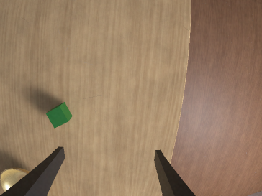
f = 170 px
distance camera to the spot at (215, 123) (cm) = 113.3
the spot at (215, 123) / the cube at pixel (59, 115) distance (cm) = 113.0
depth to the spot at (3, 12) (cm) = 25.9
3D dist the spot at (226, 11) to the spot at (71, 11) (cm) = 112.3
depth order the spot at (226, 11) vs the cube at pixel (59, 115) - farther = spot at (226, 11)
